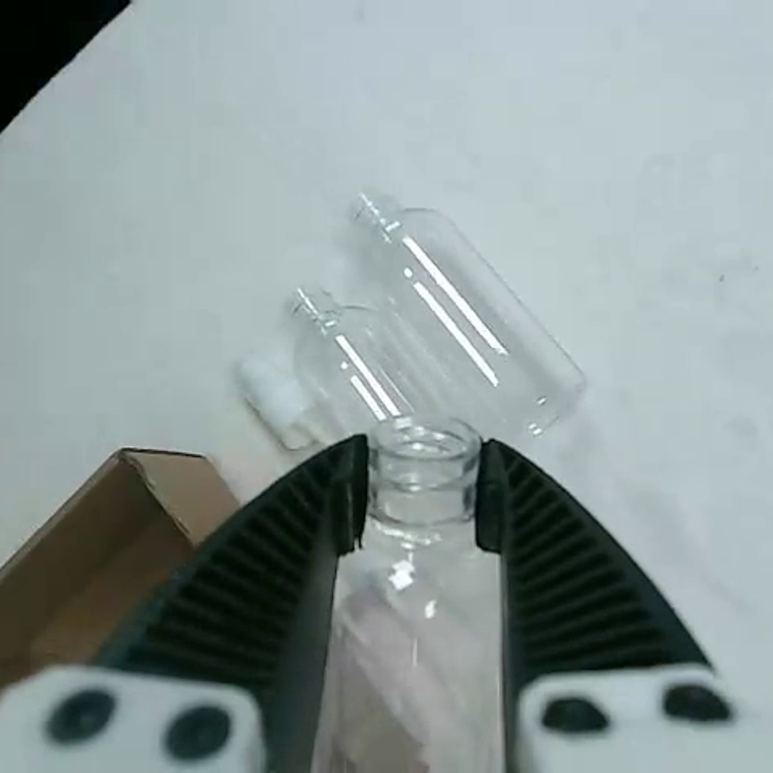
Confirm or deny: the bottle located at [514, 382] is wider than 0.88 inches. Write 1 for yes and 0 for no.
1

